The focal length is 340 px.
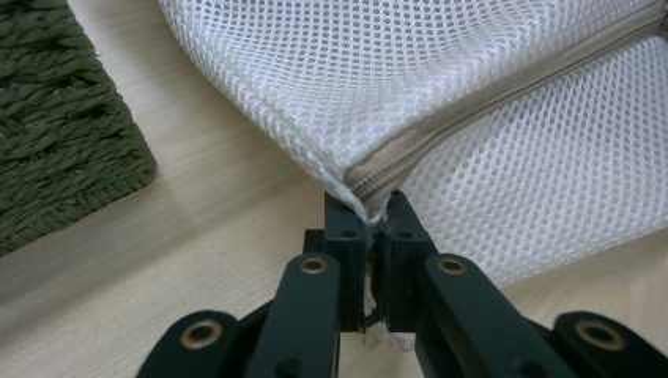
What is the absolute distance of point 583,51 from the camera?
0.155 m

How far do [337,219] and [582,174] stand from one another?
11.4 centimetres

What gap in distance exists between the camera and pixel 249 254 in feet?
0.458

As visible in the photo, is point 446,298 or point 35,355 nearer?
point 446,298

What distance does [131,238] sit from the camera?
0.448 feet

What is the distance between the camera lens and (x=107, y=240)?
0.135m

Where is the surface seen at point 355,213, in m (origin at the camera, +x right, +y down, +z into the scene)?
(0.006, 0.006, 0.092)

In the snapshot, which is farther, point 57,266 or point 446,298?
point 57,266

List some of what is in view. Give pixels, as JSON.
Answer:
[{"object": "zipper", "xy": [441, 137]}]

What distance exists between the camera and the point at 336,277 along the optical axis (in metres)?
0.068

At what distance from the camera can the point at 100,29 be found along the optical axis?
0.209 metres

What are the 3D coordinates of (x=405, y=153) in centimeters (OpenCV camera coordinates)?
(2.2, -1.1, 10.6)

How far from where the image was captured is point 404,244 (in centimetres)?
7.7

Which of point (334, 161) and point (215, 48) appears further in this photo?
point (215, 48)

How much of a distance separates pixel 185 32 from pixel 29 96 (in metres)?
0.080

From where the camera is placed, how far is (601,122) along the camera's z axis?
149mm

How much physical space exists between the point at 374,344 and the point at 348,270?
5.6cm

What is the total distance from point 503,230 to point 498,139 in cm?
4.4
